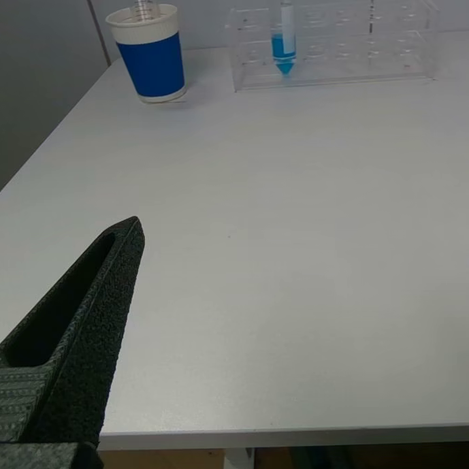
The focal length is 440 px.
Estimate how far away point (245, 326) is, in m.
0.264
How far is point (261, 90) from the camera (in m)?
0.521
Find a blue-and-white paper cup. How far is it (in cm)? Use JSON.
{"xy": [147, 38], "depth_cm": 46.3}
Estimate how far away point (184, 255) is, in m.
0.315
